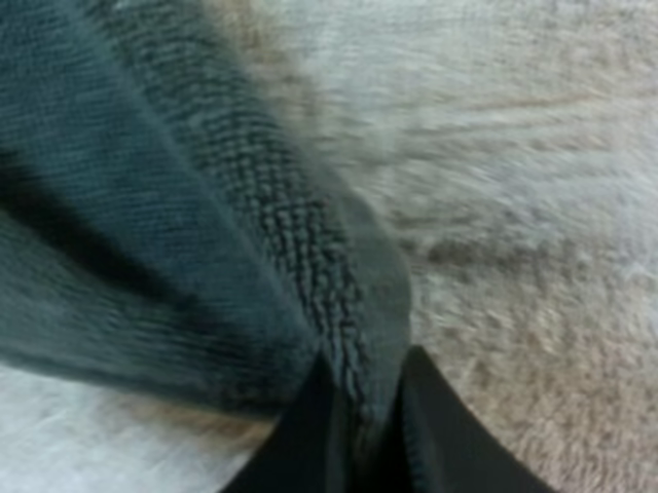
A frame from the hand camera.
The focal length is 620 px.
How far off is the point at (454, 15) from whoever took this picture? [metres] Roughly is fine.
Answer:
0.13
Tell me if the point at (584, 118) is nearer to the camera than 0.07 meters. Yes or no?
Answer:
No
Tell me how far it is between the point at (417, 104) and the point at (454, 15). [metres] Roughly is fine.
Answer:
0.02
Could you estimate how far the point at (503, 45) is from the camera? [metres] Roughly is fine.
Answer:
0.13
From this vantage point, how far off is the point at (462, 257)? [metres] Roughly is fine.
Answer:
0.13
Distance, the point at (94, 258) to the point at (503, 45)? [metres] Roughly is fine.
Answer:
0.10
